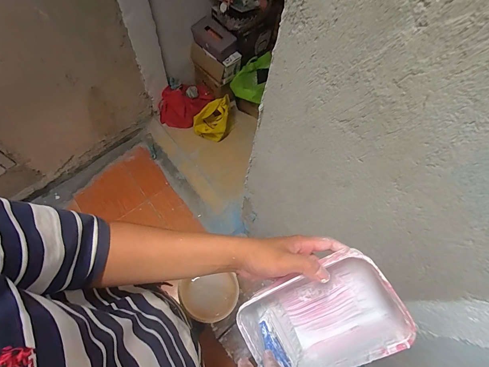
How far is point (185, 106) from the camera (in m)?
1.650
